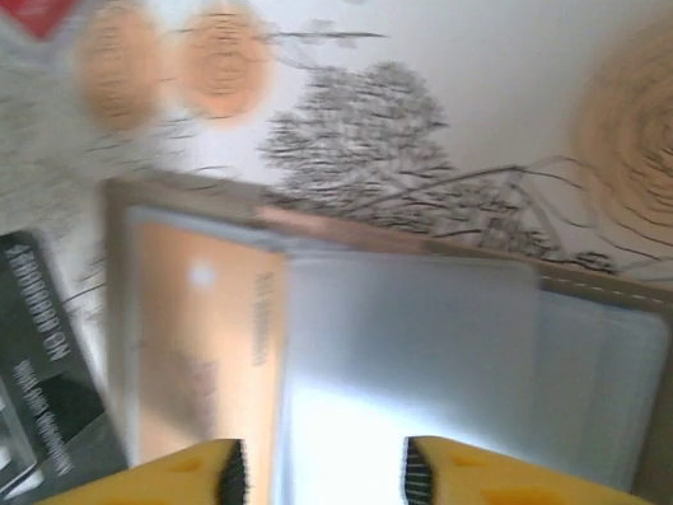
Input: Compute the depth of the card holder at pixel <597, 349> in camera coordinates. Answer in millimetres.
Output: approximately 94 mm
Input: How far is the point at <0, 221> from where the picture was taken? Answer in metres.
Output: approximately 0.194 m
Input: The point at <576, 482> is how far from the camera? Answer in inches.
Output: approximately 2.8 in
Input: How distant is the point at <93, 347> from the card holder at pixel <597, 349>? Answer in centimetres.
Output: approximately 16.2 cm
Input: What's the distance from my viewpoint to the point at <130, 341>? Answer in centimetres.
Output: approximately 16.5 cm
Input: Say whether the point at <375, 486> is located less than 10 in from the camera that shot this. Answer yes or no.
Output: yes
